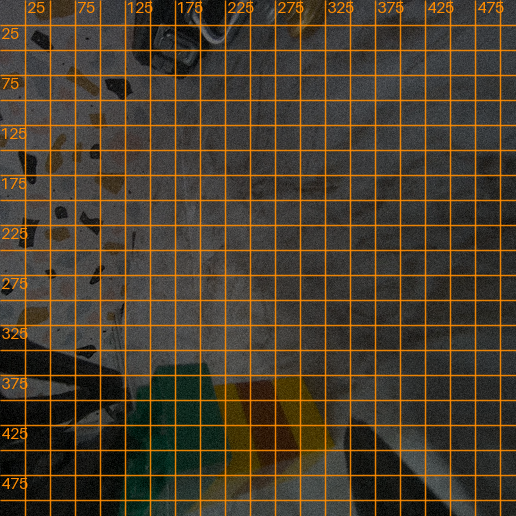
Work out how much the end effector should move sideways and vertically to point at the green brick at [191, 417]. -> 1.6 centimeters left and 0.4 centimeters up.
